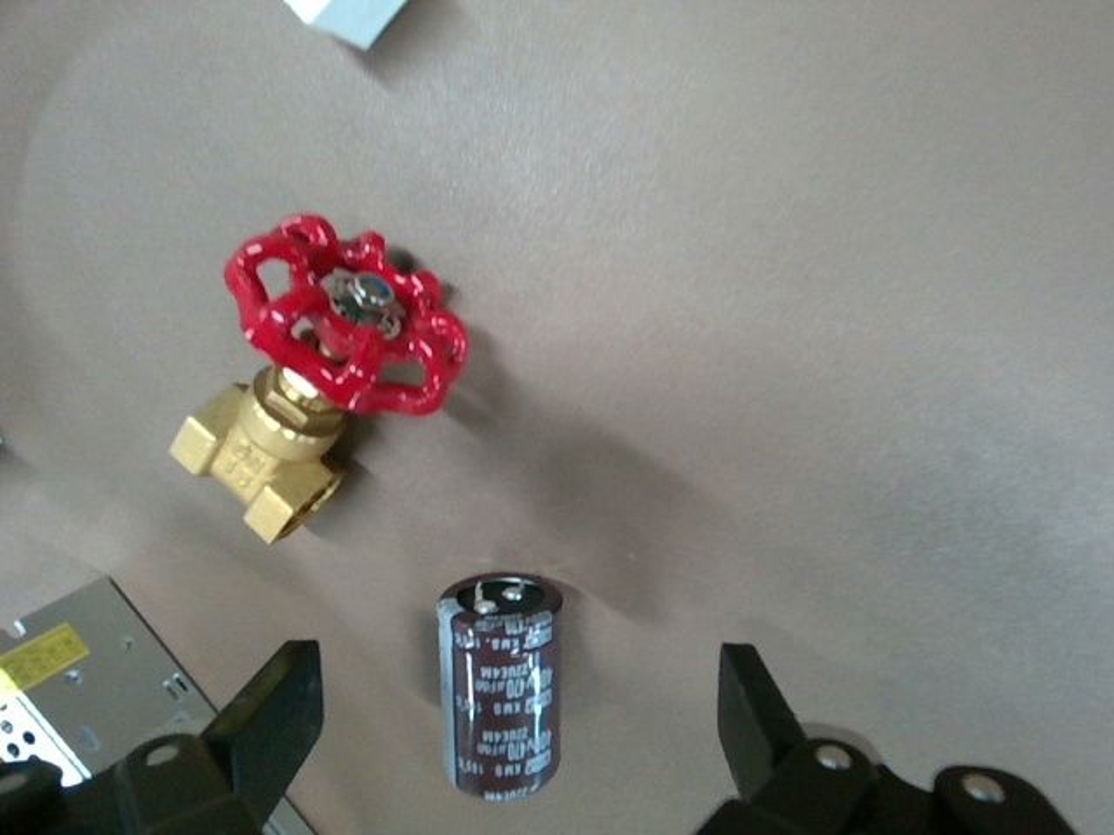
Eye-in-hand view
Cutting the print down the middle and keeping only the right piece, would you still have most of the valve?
No
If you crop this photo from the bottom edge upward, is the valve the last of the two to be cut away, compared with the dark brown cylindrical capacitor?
Yes
